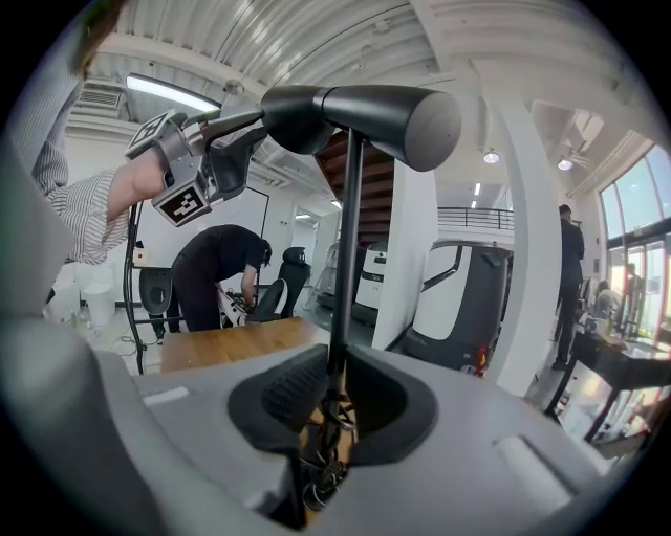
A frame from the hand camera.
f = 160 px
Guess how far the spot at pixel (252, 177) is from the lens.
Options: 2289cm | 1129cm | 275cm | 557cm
275cm
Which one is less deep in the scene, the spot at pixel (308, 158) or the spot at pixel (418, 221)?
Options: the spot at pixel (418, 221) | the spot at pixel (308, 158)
the spot at pixel (418, 221)
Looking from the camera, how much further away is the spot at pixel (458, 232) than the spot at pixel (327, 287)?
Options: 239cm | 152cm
239cm
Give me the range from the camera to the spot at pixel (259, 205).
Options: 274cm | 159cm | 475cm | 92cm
159cm
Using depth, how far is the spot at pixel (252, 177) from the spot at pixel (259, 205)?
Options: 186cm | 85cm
186cm
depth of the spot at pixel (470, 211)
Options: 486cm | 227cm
486cm
